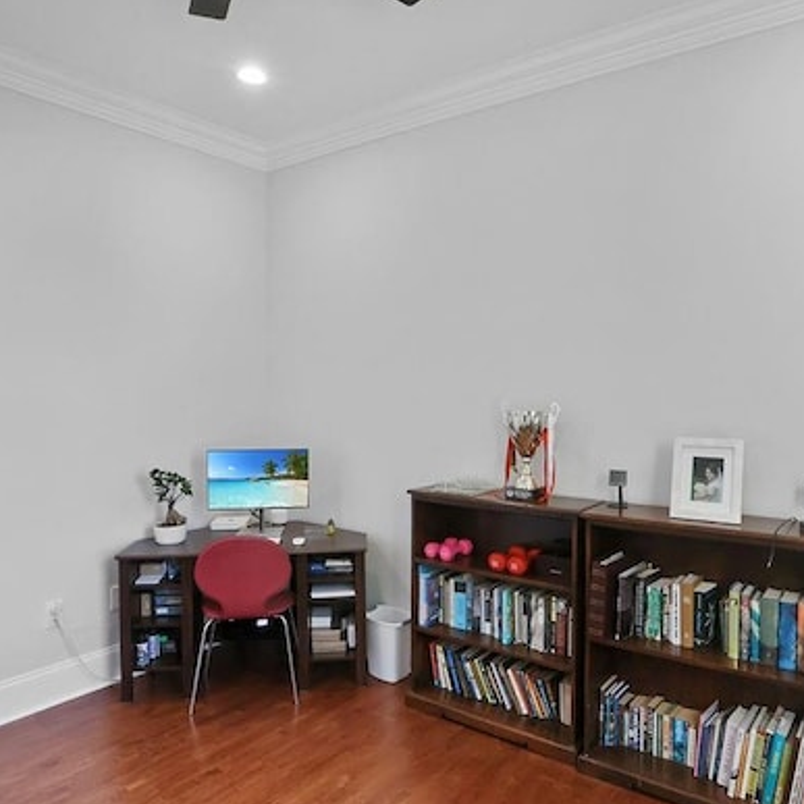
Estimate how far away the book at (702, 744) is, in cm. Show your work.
Endpoints: (713, 701), (700, 778)
Real span ≈ 28.3 cm
Apparent span = √((713 − 700)² + (778 − 701)²) = 78 px
Focal length ≈ 680 px
Depth = focal length × real span ÷ apparent span = 680 × 28.3 ÷ 78 = 246.7 cm
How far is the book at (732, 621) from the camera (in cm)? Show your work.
Endpoints: (733, 582), (731, 659)
Real span ≈ 27.6 cm
Apparent span = √((733 − 731)² + (659 − 582)²) = 77 px
Depth = focal length × real span ÷ apparent span = 680 × 27.6 ÷ 77 = 243.7 cm
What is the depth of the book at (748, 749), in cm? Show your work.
Endpoints: (759, 706), (738, 799)
Real span ≈ 32.9 cm
Apparent span = √((759 − 738)² + (799 − 706)²) = 95 px
Depth = focal length × real span ÷ apparent span = 680 × 32.9 ÷ 95 = 235.5 cm
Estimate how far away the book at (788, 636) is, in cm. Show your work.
Endpoints: (788, 591), (786, 671)
Real span ≈ 27.5 cm
Apparent span = √((788 − 786)² + (671 − 591)²) = 80 px
Depth = focal length × real span ÷ apparent span = 680 × 27.5 ÷ 80 = 233.8 cm
